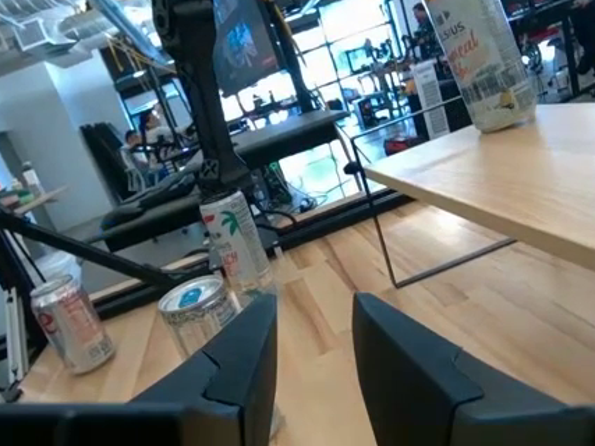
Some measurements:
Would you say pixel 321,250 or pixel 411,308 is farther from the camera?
pixel 321,250
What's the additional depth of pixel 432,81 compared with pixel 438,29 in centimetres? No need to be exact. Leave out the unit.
331
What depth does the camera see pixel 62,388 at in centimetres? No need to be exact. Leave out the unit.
56
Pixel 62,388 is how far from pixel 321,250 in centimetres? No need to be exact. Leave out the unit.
41
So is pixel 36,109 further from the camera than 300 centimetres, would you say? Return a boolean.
true
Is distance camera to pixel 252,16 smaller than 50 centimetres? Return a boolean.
false
